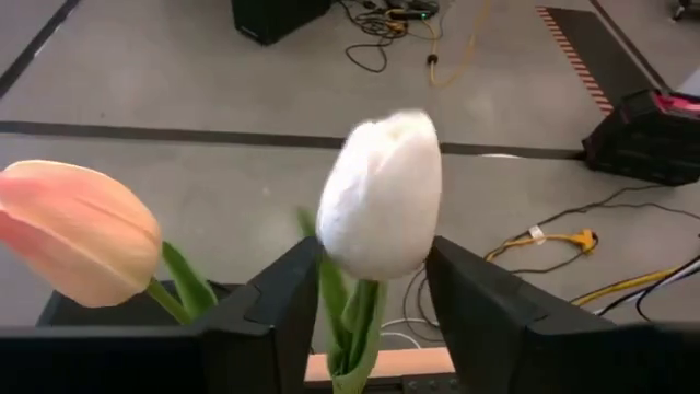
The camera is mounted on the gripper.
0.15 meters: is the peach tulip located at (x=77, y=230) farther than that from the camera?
No
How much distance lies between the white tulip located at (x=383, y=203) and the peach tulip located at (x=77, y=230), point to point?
~0.08 meters
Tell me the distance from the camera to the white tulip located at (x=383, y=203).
~0.09 meters
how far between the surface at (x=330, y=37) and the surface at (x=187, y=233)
~1.44 meters
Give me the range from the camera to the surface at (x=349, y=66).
~2.00 meters
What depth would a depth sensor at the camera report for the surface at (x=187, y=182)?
~1.46 meters
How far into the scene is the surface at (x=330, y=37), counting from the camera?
~2.14 meters
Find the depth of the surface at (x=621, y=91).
~2.13 meters
